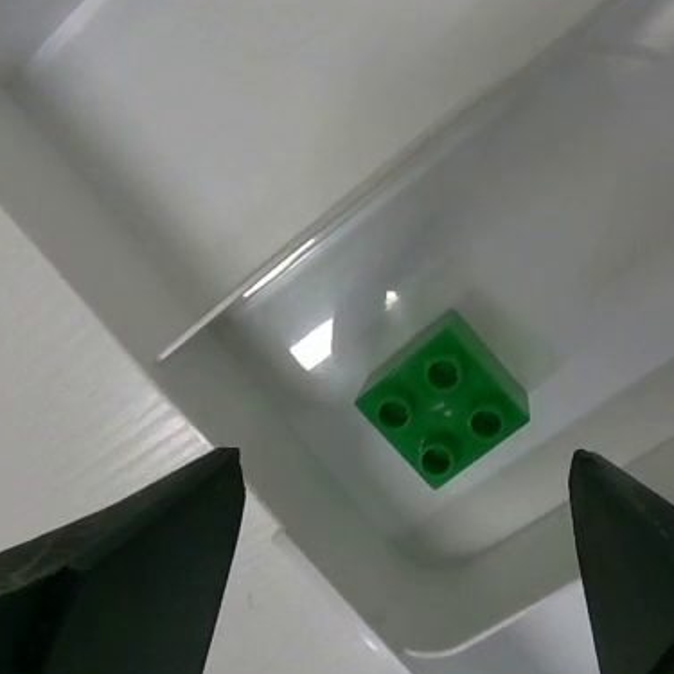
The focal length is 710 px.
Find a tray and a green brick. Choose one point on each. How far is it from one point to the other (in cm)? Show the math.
Tray: at (202, 60), depth ≈ 17.1 cm
Green brick: at (443, 403), depth ≈ 17.2 cm
Gap across the image ≈ 10.2 cm
Depth gap = 17.2 - 17.1 = 0.1 cm
Distance = sqrt(gap across the image^2 + depth gap^2) = sqrt(10.2^2 + 0.1^2) = 10.2 cm
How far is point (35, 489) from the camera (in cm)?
22.0
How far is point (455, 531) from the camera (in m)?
0.207
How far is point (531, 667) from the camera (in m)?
0.223
